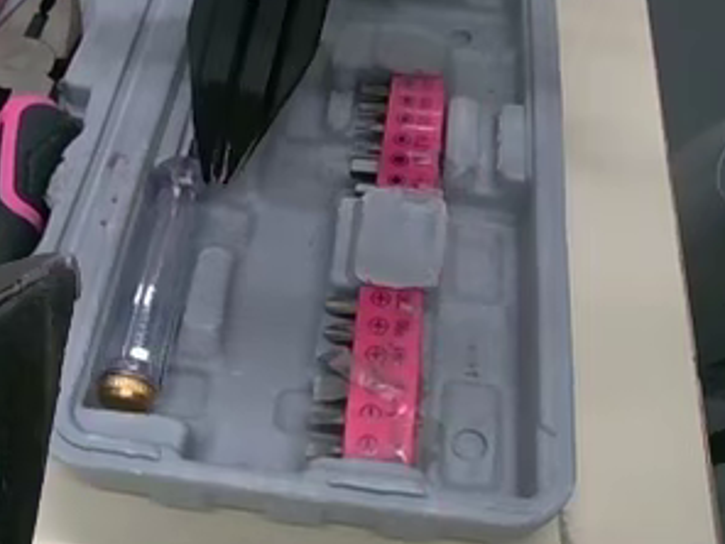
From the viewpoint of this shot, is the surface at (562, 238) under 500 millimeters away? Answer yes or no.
Yes
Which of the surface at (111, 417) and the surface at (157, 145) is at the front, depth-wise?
The surface at (111, 417)
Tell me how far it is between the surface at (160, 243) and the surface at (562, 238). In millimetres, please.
103 millimeters
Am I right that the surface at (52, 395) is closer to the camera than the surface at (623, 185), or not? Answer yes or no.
Yes
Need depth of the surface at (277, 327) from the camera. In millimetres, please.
245 millimeters
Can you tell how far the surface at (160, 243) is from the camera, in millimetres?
246 millimeters
